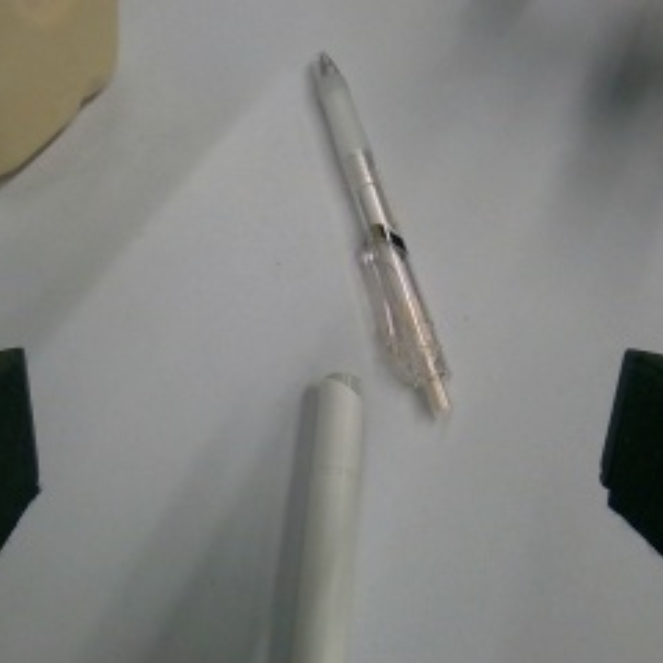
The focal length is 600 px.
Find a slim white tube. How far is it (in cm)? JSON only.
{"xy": [335, 462], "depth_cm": 16.0}
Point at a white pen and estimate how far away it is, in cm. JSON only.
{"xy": [396, 302], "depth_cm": 19.2}
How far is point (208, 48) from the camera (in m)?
0.236
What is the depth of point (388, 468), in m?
0.175
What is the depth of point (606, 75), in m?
0.278
